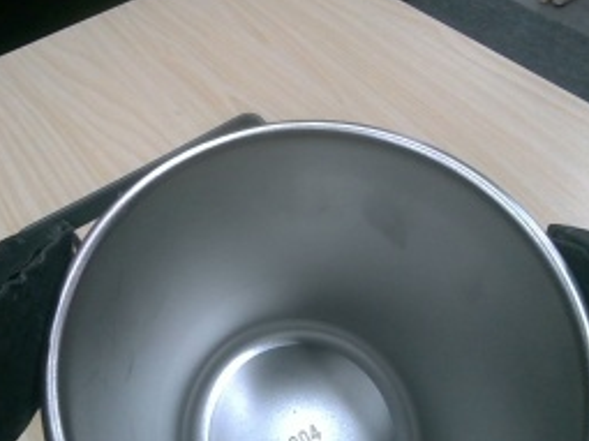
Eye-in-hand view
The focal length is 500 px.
Input: What's the distance from my viewpoint to the stainless steel cup at 322,312 in centimeters? Leave out the unit.
Output: 10.8
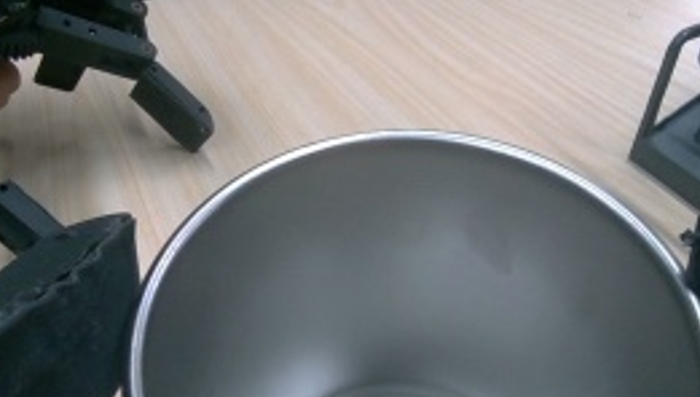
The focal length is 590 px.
Input: What's the distance from my viewpoint to the steel cup at 427,342 in centimeters? Leave out the unit.
Output: 11.4
